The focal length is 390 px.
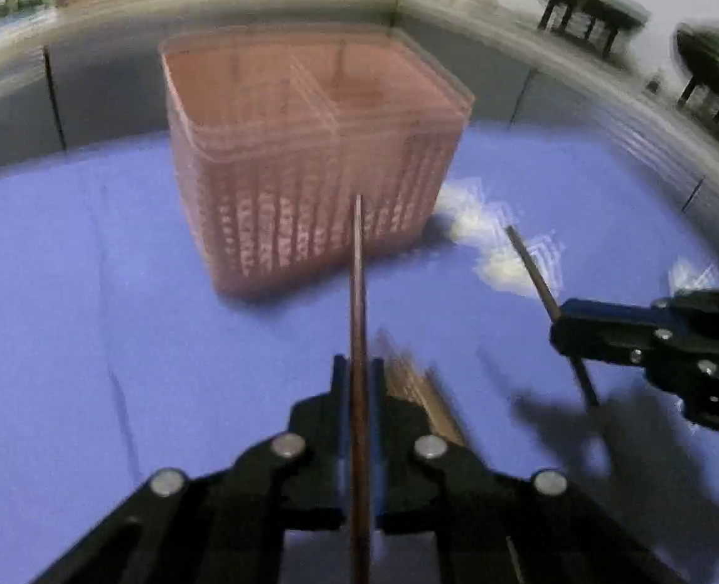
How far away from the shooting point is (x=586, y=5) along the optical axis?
21.35 inches

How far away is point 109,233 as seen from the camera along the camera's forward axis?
0.239 meters

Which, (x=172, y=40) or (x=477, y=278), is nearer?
(x=477, y=278)

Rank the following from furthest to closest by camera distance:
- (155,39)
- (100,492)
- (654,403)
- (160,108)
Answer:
(160,108), (155,39), (654,403), (100,492)

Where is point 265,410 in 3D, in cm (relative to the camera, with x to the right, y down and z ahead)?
(-4.9, 6.2, 19.0)

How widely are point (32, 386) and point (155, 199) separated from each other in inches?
6.73

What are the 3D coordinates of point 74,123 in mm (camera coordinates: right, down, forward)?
(-481, -280, 476)

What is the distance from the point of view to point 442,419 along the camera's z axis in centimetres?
20.1

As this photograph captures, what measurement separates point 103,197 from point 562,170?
0.512 meters

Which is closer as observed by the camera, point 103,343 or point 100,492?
point 100,492

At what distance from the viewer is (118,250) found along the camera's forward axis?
0.231 meters

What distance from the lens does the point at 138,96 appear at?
0.528 metres

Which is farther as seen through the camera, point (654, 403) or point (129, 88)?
point (129, 88)

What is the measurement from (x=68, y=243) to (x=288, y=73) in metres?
0.200

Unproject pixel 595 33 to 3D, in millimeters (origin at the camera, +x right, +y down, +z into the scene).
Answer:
(542, -584, 611)

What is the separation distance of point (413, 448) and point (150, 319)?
183 mm

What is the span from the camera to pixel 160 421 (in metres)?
0.173

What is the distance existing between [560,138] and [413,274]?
43.3 cm

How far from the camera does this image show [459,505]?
66mm

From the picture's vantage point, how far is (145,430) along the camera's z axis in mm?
167

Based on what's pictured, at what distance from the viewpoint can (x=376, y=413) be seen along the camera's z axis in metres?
0.097

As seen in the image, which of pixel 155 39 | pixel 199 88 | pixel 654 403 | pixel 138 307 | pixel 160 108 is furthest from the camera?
pixel 160 108

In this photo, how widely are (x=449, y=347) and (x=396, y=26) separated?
0.851m
